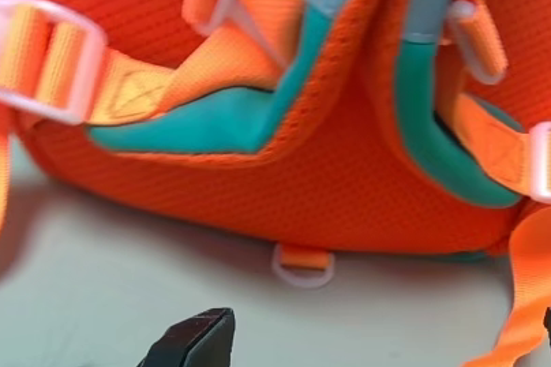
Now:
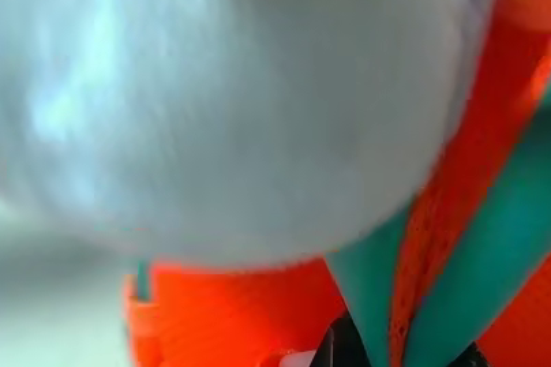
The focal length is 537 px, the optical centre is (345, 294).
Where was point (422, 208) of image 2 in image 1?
out of view
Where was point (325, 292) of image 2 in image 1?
out of view
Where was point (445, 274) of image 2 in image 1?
out of view
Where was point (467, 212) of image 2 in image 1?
out of view
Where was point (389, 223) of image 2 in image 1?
out of view
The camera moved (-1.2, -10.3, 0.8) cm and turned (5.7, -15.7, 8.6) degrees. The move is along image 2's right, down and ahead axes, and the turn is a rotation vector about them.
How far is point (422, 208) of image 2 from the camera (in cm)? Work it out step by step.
Match in image 1: out of view, so can't triangulate
Depth by eye ≈ 7.8 cm
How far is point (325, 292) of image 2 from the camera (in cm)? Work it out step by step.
Match in image 1: out of view, so can't triangulate
Depth by eye ≈ 13.6 cm
